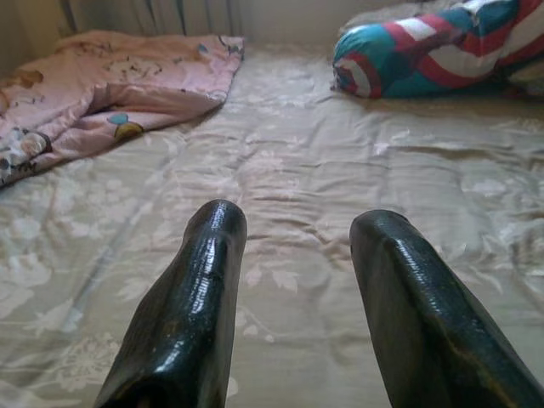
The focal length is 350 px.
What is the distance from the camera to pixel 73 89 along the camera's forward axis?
0.91 meters

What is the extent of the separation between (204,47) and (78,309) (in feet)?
3.48

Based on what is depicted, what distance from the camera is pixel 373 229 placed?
3.40 inches

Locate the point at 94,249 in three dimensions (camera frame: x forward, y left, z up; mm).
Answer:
(481, 246, -62)

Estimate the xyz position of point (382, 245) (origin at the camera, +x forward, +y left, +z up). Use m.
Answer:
(0.078, -0.025, -0.009)

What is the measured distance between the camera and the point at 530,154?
0.71 meters

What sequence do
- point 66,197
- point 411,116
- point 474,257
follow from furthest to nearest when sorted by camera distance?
point 411,116, point 66,197, point 474,257

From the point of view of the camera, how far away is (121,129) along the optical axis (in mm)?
730

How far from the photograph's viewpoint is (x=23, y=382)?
34.2 cm

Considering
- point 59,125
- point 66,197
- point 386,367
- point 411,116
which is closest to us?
point 386,367

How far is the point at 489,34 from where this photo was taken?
83.7cm

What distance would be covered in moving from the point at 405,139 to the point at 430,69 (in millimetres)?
256

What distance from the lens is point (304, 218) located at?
0.55 m

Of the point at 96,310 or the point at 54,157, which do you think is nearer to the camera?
the point at 96,310

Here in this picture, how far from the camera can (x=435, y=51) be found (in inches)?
33.99

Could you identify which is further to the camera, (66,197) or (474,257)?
(66,197)

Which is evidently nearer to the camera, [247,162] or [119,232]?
[119,232]

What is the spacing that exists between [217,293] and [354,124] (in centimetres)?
82.0

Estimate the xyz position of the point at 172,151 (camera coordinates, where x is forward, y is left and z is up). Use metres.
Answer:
(0.715, 0.204, 0.111)

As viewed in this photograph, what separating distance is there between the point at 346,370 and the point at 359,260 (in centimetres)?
30.3

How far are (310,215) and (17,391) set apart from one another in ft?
1.36

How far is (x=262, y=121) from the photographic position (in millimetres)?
839
